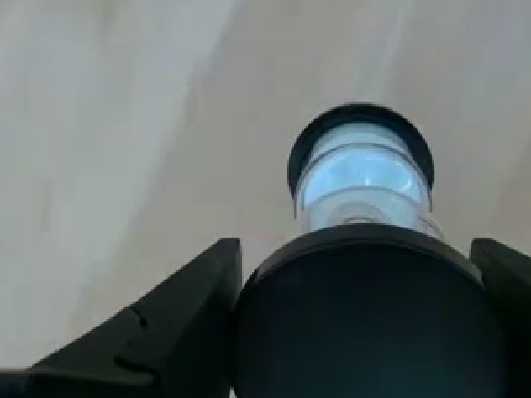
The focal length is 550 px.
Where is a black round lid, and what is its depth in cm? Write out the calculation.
Location: (370, 350)
Endpoints: (232, 342), (503, 342)
Size in pixels = 503 - 232 = 271 px
Real size ≈ 4.3 cm
Depth = focal length · real size / size in pixels = 550 · 4.3 / 271 = 8.7 cm
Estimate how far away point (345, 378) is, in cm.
8.8
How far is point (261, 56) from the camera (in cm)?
23.9
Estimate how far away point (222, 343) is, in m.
0.09
